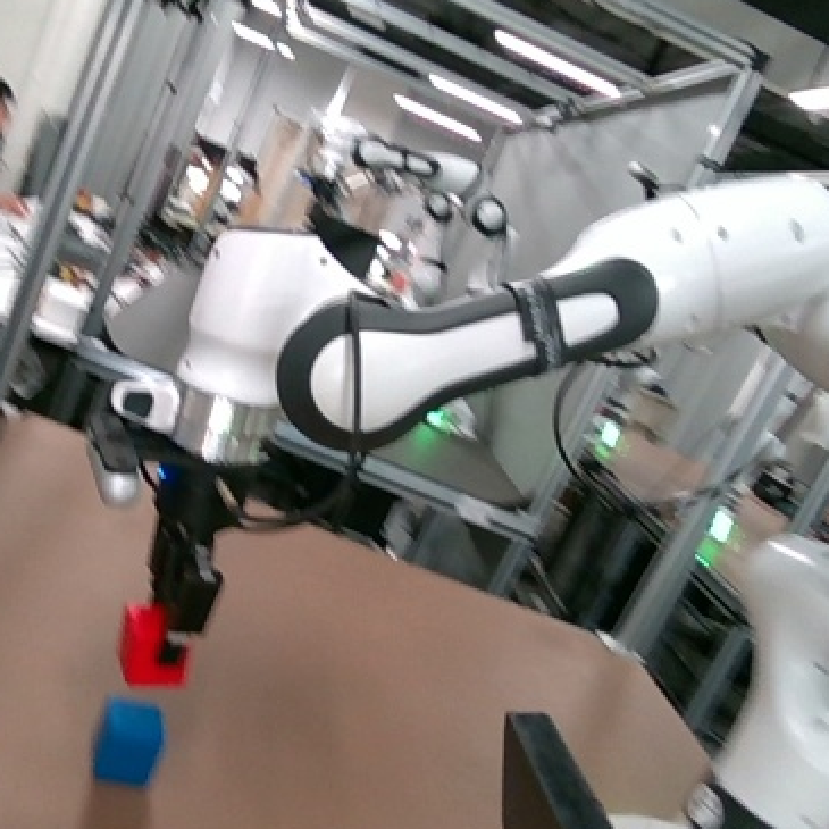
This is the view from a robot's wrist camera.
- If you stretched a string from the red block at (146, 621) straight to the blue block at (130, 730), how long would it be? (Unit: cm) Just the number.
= 10.5
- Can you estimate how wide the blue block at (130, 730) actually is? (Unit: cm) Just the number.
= 5.6
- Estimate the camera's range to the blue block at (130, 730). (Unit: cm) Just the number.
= 74.7
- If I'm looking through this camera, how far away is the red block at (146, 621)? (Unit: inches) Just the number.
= 28.4
